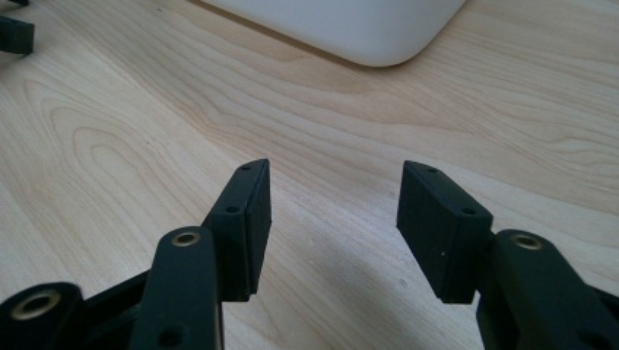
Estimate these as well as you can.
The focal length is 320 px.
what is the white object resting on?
a light wood-grain surface

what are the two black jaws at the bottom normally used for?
gripping and picking up objects

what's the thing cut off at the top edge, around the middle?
white rounded-corner container or casing

82 mm — is the bin at 343,25 closer than that to the camera? Yes or no?
no

Order pixel 50,82 and pixel 454,213 by distance to the camera: which is closest?
pixel 454,213

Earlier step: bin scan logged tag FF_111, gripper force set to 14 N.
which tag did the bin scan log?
FF_111

